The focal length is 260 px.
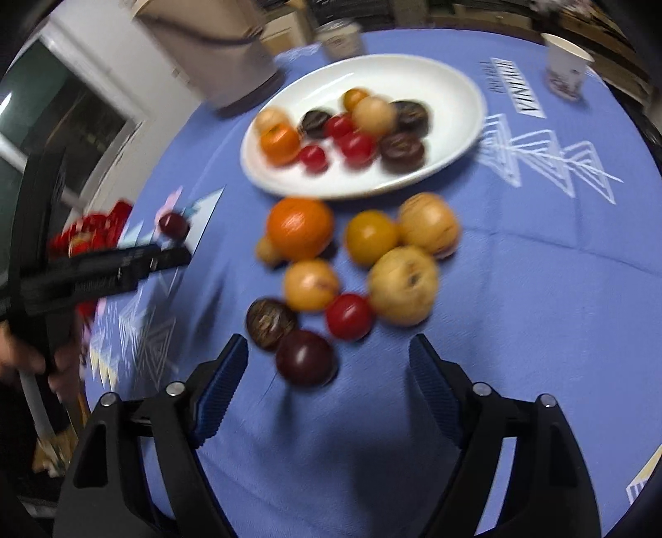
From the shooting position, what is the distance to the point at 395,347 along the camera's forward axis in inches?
6.27

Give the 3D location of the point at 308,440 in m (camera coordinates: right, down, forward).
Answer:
(-0.013, 0.121, 0.154)

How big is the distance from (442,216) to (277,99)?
27.6cm

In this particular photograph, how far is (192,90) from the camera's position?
1.05m

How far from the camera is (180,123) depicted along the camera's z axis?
3.515 feet

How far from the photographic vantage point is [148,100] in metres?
0.86

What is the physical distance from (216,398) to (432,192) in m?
0.20

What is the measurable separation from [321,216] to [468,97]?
20.0cm

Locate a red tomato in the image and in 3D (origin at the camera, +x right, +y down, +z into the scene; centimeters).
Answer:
(349,317), at (1.3, 2.7, 15.2)

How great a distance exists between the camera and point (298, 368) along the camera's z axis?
0.474 feet

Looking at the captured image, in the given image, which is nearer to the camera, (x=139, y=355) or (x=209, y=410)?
(x=209, y=410)

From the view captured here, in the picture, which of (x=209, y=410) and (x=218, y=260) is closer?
(x=209, y=410)

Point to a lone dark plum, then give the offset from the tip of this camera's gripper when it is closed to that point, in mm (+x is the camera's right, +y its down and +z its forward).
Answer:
(173, 225), offset (-191, -95, 140)

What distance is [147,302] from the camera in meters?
0.28

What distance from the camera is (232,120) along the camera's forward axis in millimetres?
375

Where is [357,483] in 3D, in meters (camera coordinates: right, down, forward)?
(0.021, 0.146, 0.131)

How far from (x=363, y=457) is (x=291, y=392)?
7.1cm

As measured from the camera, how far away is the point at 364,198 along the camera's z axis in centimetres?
20.9

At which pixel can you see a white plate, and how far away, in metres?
[447,94], 0.205 metres

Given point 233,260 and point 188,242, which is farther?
point 188,242
